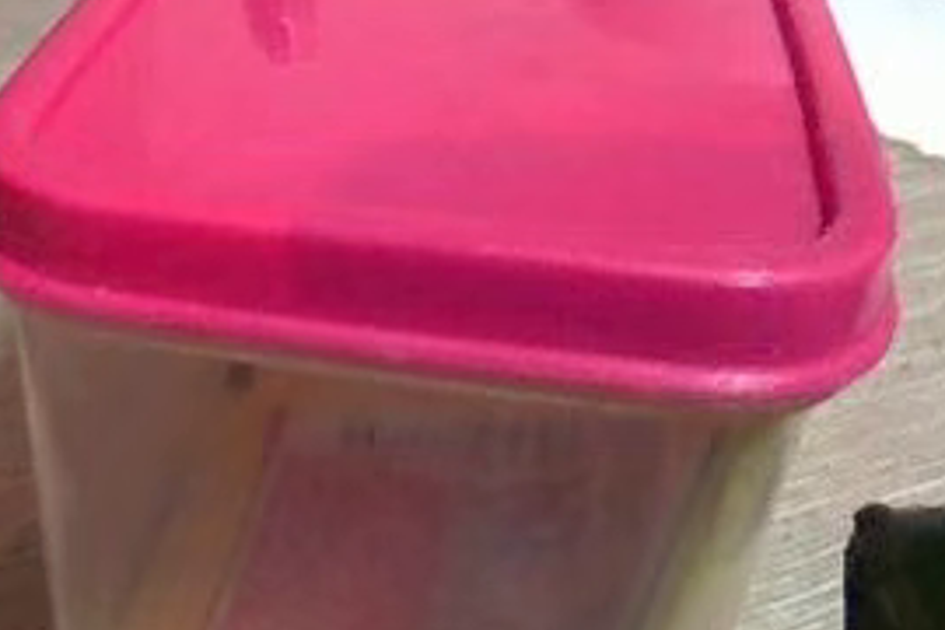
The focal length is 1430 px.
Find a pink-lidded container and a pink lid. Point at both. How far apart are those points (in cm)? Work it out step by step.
Pink-lidded container: pixel (428, 215), depth ≈ 9.1 cm
Pink lid: pixel (414, 117), depth ≈ 10.7 cm
Difference in the image plane ≈ 1.0 cm
Depth difference = 10.7 − 9.1 = 1.6 cm
Total distance = √(difference in the image plane² + depth difference²) = √(1.0² + 1.6²) = 1.9 cm
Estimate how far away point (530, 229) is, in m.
0.090
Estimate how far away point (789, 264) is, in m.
0.087
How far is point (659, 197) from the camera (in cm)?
9.6
